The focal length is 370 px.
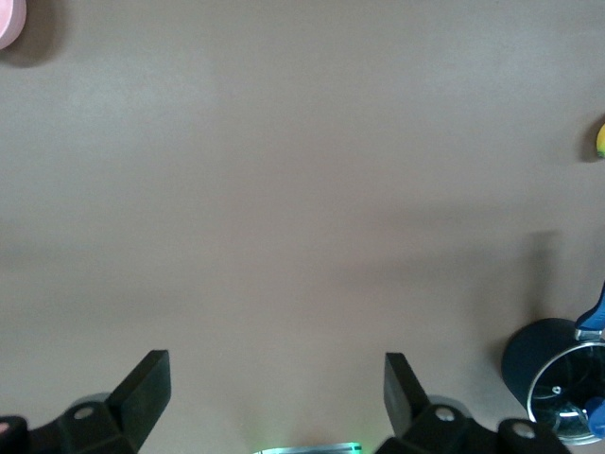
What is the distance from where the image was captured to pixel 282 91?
0.483m

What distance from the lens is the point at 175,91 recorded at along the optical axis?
47.9cm

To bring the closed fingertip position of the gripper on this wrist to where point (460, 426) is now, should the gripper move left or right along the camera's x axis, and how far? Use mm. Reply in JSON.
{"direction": "right", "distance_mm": 54}

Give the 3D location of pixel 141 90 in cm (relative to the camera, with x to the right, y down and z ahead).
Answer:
(-21.5, -18.2, 47.8)

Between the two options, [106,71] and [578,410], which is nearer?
[106,71]

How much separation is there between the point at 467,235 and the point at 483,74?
0.223 meters

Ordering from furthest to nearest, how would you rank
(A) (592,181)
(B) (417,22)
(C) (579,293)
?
(C) (579,293) > (A) (592,181) > (B) (417,22)

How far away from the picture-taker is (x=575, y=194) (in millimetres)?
530

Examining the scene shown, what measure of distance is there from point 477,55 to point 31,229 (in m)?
0.664

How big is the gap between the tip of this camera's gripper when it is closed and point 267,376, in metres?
0.471

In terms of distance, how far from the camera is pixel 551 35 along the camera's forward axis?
0.475 meters

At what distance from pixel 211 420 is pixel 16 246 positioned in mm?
406

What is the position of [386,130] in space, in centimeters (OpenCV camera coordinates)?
(11.1, -13.3, 50.0)

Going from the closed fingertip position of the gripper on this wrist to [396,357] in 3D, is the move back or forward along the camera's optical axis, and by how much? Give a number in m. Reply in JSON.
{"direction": "back", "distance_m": 0.026}

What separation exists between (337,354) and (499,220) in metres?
0.321

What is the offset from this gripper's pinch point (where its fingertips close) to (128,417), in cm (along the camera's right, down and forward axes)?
(-4.6, 0.1, -4.8)

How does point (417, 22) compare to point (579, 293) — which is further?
point (579, 293)

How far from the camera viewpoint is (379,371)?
598 millimetres

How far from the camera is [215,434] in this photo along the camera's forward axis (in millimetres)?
622

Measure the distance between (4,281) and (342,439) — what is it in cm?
59.7

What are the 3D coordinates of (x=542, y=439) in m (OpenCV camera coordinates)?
(0.060, 0.054, 0.092)

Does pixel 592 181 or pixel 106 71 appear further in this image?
pixel 592 181

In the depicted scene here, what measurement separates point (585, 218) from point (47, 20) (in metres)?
0.785

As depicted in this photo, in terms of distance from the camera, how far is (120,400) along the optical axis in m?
0.114

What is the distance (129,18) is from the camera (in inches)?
17.94

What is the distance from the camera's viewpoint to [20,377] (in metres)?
0.583

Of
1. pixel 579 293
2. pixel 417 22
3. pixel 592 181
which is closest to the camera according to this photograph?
pixel 417 22
